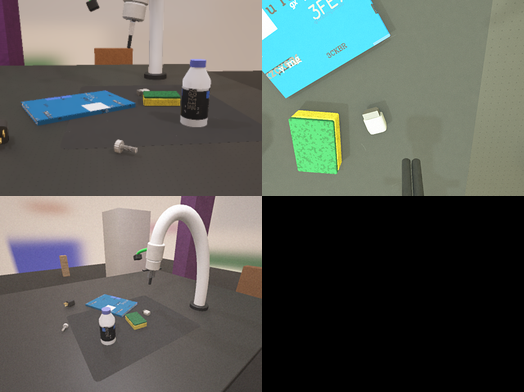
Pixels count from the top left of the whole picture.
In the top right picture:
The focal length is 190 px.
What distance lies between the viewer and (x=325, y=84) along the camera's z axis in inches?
9.90

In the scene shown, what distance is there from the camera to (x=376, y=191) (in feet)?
1.075

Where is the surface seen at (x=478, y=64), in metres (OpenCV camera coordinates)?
(0.103, -0.040, 0.233)

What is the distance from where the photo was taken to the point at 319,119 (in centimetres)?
25.1

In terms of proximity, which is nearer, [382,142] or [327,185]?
[382,142]

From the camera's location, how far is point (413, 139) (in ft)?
0.921

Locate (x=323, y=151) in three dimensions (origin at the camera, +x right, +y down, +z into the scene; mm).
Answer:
(-96, 74, 264)

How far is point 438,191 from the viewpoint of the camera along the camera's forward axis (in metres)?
0.321

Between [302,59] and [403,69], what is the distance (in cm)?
12.1

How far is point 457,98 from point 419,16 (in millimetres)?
113

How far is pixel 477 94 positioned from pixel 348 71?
168 millimetres

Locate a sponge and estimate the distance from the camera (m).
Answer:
(316,141), 0.258 m

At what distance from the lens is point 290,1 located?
20.4cm

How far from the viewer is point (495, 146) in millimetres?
280

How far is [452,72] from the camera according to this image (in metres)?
0.238

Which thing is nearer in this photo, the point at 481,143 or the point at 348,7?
the point at 348,7

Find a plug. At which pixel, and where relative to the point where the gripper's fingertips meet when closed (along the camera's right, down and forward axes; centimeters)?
(374, 120), offset (-3.6, -1.4, 12.1)

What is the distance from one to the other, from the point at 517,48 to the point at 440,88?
0.099 meters

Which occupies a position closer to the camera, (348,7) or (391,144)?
(348,7)
